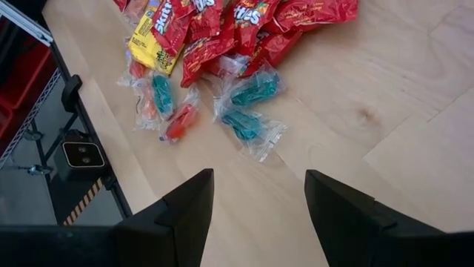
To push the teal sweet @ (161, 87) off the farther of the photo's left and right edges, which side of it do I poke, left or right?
left
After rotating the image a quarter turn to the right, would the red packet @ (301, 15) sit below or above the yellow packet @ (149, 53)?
below
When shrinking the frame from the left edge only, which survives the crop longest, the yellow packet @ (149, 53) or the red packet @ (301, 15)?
the red packet
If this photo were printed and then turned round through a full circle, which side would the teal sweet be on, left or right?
left
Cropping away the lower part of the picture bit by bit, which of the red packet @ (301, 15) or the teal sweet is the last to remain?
the red packet
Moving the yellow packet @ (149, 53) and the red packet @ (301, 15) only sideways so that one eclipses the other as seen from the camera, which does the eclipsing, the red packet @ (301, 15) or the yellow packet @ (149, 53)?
the red packet
